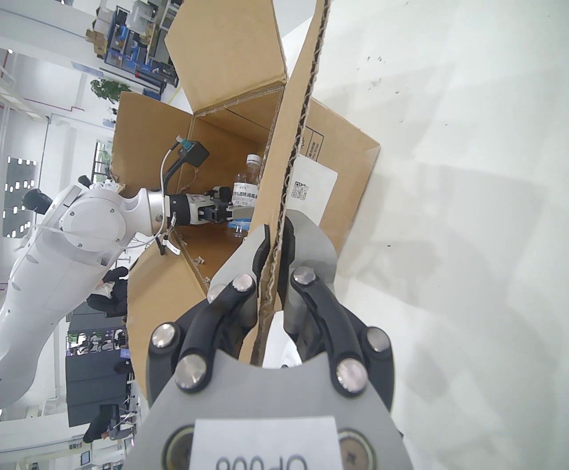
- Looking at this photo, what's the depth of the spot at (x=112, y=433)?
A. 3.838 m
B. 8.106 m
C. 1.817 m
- A.
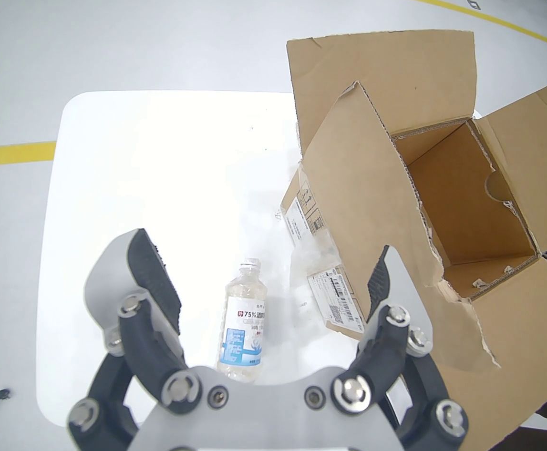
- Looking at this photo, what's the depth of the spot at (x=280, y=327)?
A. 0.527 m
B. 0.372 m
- B.
